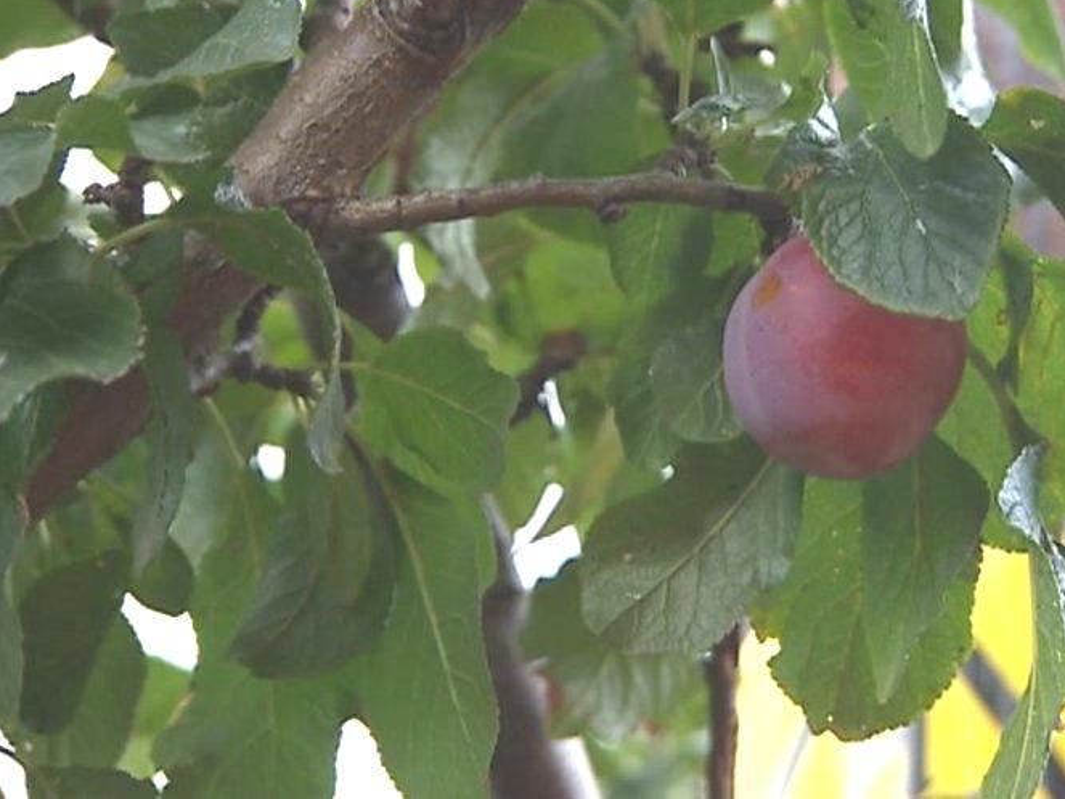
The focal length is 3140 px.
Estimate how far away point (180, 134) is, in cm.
57.8
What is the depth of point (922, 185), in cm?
53.6
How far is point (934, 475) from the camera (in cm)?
56.8
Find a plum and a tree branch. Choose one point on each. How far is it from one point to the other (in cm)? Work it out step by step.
Plum: pixel (834, 370), depth ≈ 55.6 cm
Tree branch: pixel (535, 198), depth ≈ 57.2 cm
Difference across the image ≈ 6.2 cm
Depth difference = 57.2 - 55.6 = 1.6 cm
Total distance = sqrt(difference across the image^2 + depth difference^2) = sqrt(6.2^2 + 1.6^2) = 6.4 cm
